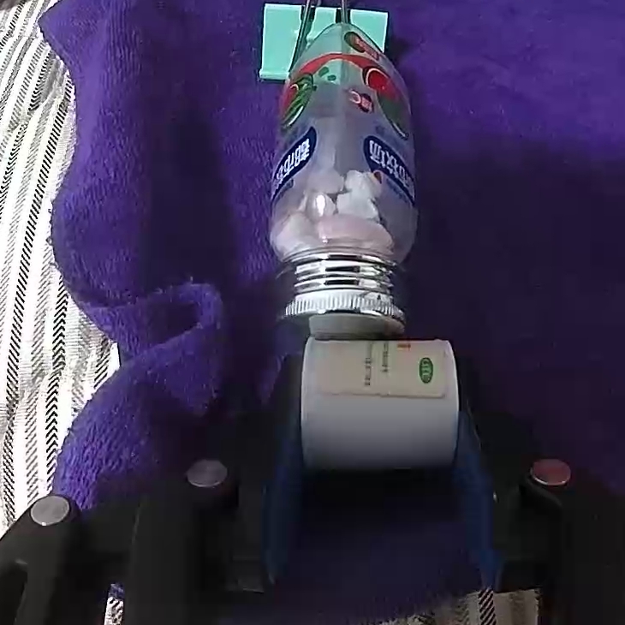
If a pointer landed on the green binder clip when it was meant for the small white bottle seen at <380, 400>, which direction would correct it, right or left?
right

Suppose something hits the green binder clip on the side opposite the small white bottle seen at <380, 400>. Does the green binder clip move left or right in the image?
right

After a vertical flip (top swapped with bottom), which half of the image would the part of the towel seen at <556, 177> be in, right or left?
right

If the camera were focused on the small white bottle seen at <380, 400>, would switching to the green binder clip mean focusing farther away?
yes

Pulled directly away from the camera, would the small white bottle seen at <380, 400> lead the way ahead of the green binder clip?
no

